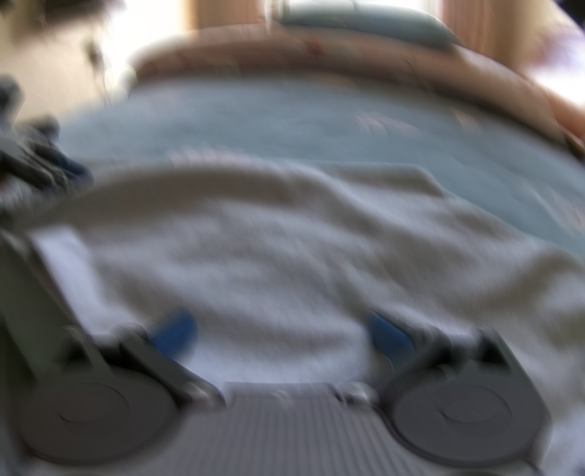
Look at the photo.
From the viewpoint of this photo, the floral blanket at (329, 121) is 41 cm away.
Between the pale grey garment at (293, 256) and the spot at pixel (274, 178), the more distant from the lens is the spot at pixel (274, 178).
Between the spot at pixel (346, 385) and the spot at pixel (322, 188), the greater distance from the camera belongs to the spot at pixel (322, 188).
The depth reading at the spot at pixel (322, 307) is 15 cm.
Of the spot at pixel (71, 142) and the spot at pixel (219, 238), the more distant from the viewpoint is the spot at pixel (71, 142).
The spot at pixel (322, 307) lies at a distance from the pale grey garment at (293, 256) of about 4 cm.
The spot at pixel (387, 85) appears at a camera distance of 70 cm.
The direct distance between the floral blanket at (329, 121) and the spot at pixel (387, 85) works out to 49 cm.
